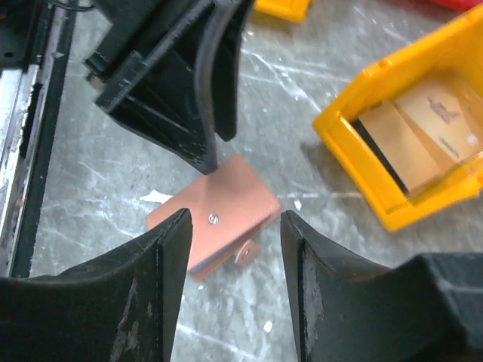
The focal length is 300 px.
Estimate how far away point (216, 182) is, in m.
0.261
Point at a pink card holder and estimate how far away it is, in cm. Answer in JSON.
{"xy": [230, 203], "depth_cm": 24.7}
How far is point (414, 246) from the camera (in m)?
0.273
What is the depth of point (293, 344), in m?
0.255
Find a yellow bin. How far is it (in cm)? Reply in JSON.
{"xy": [451, 48], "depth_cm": 26.8}
